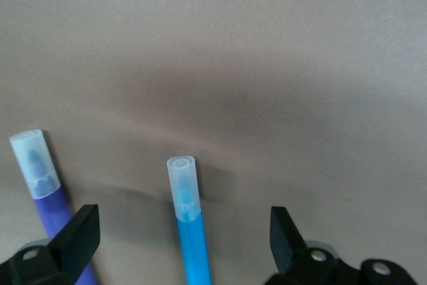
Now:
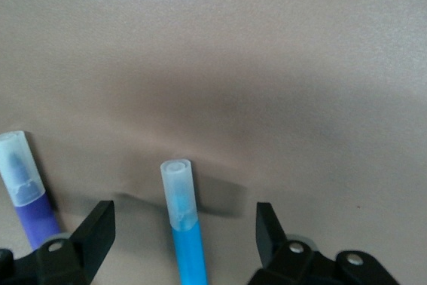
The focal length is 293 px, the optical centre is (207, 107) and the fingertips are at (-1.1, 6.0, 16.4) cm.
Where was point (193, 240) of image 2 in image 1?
[196, 229]
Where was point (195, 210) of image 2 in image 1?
[198, 202]
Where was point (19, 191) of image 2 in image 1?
[38, 184]
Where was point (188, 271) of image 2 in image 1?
[192, 258]
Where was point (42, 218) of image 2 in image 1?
[57, 210]
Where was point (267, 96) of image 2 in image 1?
[265, 98]
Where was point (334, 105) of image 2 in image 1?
[327, 106]
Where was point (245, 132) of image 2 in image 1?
[244, 130]
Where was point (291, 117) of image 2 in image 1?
[287, 117]
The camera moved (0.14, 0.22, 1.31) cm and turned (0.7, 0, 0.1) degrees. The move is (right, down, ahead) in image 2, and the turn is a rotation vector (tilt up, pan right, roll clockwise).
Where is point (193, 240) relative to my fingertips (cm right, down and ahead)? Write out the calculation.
Same point in image 1: (196, 229)
Lens distortion: small
Corrected for the turn = (196, 229) rotated by (-0.7, 0, -0.1) degrees = (196, 233)
Disparity in y = 233 - 240 = -7 px, too small to triangulate
Depth by eye ≈ 15.8 cm
Right of the camera = (x - centre x) · depth / focal length = (193 - 207) · 15.8 / 293 = -0.8 cm
Down from the camera = (y - centre y) · depth / focal length = (240 - 107) · 15.8 / 293 = 7.2 cm
Offset = (right, down, depth) - fingertips = (-0.8, 7.2, 15.8) - (-1.1, 6.0, 16.4) = (0.3, 1.2, -0.6) cm
Between the fingers? maybe
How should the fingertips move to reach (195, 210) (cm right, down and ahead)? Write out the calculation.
Same point in image 1: (198, 202)
Lens distortion: small
Corrected for the turn = (198, 202) rotated by (-0.7, 0, -0.1) degrees = (198, 206)
Disparity in y = 206 - 210 = -4 px, too small to triangulate
Depth by eye ≈ 15.8 cm
Right of the camera = (x - centre x) · depth / focal length = (195 - 207) · 15.8 / 293 = -0.6 cm
Down from the camera = (y - centre y) · depth / focal length = (210 - 107) · 15.8 / 293 = 5.6 cm
Offset = (right, down, depth) - fingertips = (-0.6, 5.6, 15.8) - (-1.1, 6.0, 16.4) = (0.5, -0.4, -0.6) cm
Between the fingers? yes
